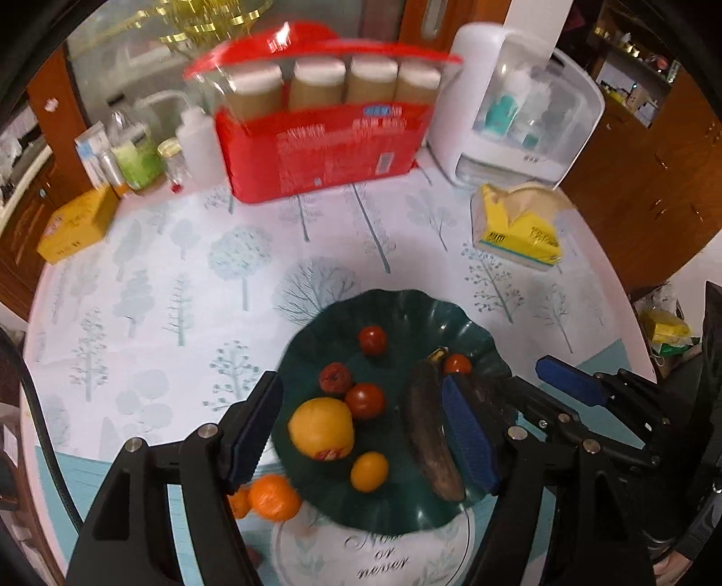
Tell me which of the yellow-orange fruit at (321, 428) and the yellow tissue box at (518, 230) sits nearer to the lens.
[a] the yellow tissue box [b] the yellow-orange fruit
[b] the yellow-orange fruit
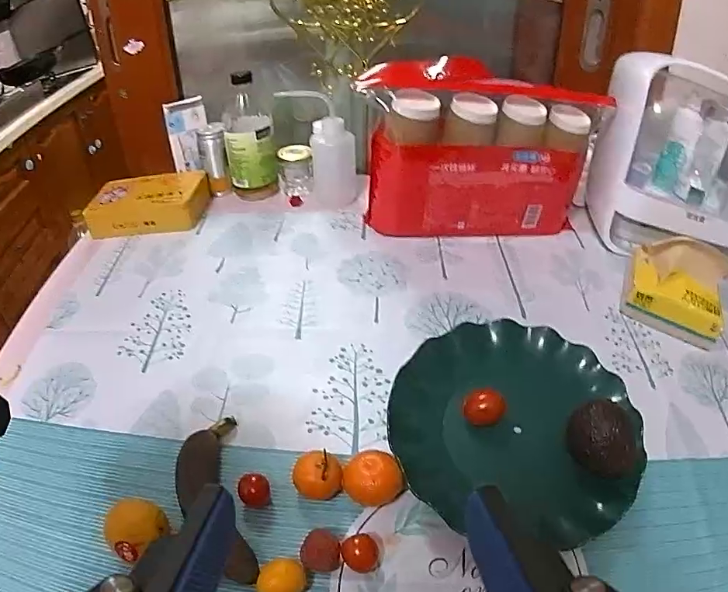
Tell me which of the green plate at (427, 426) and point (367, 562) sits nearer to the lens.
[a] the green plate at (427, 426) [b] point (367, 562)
[b] point (367, 562)
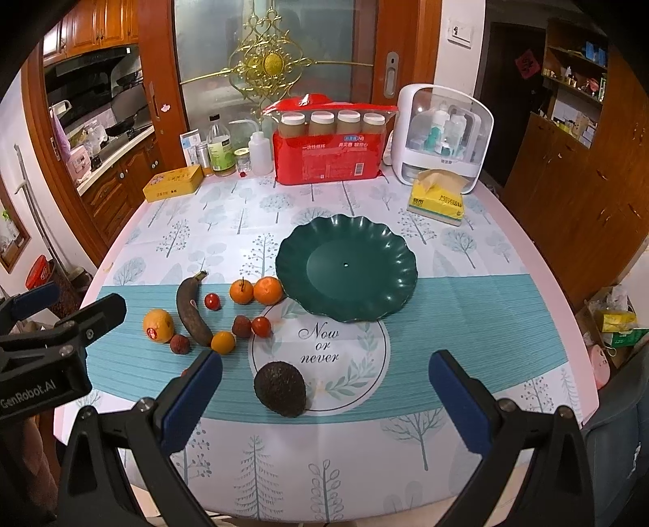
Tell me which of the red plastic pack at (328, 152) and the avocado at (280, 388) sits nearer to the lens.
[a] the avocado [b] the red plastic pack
[a] the avocado
